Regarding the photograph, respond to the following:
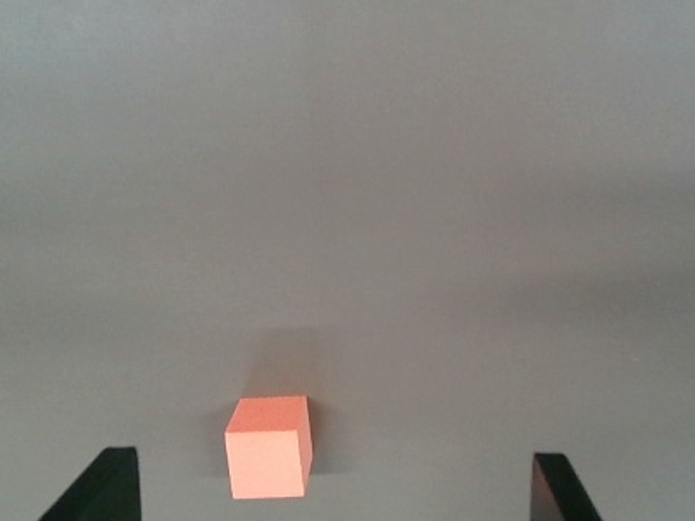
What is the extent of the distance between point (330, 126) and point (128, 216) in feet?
0.612

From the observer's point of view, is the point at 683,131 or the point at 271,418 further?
the point at 271,418

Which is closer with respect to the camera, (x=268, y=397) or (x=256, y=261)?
(x=256, y=261)

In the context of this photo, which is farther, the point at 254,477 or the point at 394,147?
the point at 254,477

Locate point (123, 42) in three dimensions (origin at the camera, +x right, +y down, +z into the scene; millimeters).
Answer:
(-175, -171, 523)

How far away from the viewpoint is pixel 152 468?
644mm

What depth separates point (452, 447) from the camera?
2.029 ft

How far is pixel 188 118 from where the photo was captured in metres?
0.539

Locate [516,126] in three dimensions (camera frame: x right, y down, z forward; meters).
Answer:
(0.136, -0.107, 0.524)

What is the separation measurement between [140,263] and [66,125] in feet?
0.418

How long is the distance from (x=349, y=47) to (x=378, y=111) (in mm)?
55

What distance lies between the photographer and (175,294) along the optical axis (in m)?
0.588

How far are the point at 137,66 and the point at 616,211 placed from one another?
1.332 feet

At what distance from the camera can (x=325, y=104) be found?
1.734 feet

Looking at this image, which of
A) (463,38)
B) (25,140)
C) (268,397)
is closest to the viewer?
(463,38)

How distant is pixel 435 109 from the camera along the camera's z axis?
0.524 metres

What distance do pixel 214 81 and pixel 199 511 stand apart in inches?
15.85

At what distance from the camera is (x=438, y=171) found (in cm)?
54.0

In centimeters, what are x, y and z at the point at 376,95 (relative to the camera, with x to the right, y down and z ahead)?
(2.4, -13.1, 52.4)

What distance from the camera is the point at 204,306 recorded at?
59.0cm

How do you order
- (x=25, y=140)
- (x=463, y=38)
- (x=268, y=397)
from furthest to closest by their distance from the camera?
(x=268, y=397) → (x=25, y=140) → (x=463, y=38)

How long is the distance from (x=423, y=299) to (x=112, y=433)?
12.33 inches

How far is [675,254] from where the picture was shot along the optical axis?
549 millimetres
